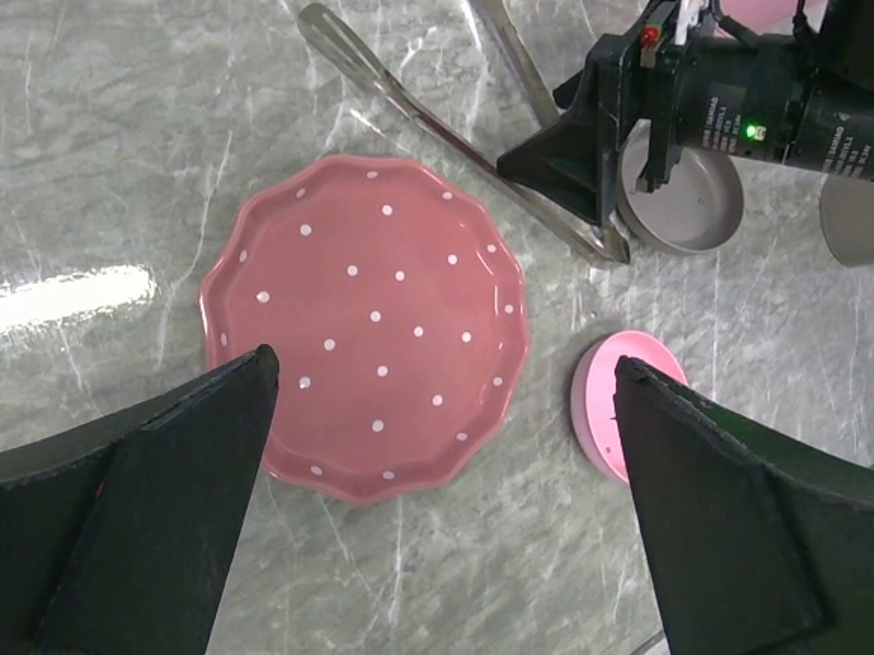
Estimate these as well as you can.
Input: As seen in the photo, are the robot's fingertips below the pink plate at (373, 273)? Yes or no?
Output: yes
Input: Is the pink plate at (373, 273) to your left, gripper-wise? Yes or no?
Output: yes
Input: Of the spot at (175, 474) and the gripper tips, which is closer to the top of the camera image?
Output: the gripper tips
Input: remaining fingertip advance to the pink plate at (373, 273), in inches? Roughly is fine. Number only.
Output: 6
